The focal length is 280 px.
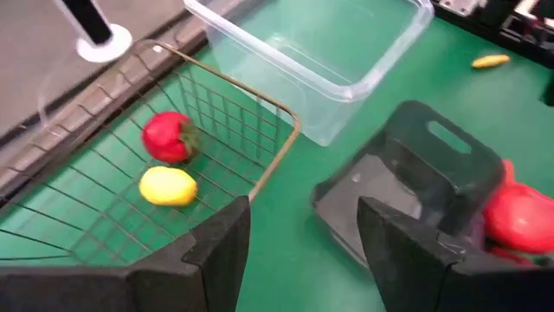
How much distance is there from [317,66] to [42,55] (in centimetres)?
192.6

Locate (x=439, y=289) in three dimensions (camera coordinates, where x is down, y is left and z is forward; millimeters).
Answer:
(28, -35, 60)

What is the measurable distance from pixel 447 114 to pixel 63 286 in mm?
499

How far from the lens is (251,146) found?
410mm

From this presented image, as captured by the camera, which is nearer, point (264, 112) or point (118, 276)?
point (118, 276)

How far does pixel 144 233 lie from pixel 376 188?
1.013ft

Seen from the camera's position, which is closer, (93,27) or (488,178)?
(488,178)

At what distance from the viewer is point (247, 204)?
99 mm

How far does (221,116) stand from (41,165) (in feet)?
0.84

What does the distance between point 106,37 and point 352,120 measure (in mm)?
1752

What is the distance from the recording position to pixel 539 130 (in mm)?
420

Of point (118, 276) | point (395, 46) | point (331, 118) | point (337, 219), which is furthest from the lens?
point (337, 219)

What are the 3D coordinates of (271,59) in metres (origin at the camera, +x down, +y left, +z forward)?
(-0.102, 0.008, 0.287)

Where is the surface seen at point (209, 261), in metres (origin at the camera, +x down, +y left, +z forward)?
(0.023, 0.016, 0.063)

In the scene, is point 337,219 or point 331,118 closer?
point 331,118

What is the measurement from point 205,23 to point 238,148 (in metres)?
0.17

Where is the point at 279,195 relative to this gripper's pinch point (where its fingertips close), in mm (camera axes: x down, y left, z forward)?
(30, 10, 268)

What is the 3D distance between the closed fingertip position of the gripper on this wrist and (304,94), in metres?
0.23

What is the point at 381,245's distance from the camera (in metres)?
0.09

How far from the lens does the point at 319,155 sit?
403mm

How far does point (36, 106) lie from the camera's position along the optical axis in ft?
4.87

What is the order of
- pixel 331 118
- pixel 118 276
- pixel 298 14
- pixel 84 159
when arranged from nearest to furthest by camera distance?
pixel 118 276
pixel 331 118
pixel 84 159
pixel 298 14

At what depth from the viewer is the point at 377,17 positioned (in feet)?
1.22

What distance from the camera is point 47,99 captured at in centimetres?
150.4

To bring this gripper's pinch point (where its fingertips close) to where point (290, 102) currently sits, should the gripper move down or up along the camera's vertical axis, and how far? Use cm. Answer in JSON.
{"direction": "up", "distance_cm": 9.2}

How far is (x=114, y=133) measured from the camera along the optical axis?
1.379ft

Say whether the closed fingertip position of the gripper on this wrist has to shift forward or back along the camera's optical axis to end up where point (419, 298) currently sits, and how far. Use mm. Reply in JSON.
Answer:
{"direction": "back", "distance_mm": 42}
